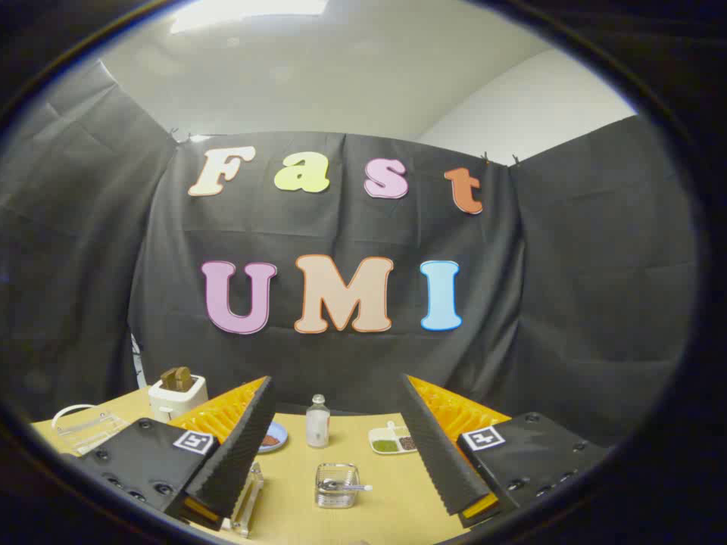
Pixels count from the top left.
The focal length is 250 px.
- Report the point-to-point distance between the white toaster seen at 175,399 and the blue saucer seen at 273,438. I need it in meters. A rough figure will do. Just the number.
= 0.30
- How far off is the small bottle seen at 317,421 from whoever took this picture in meters? A rough figure will do. Just the number.
= 0.50
- The blue saucer seen at 273,438 closer than 0.26 metres to the lens? (Y/N)
= N
- Does the white divided dish seen at 392,440 appear deeper in the image than the white toaster seen at 175,399? (Y/N)
= Y
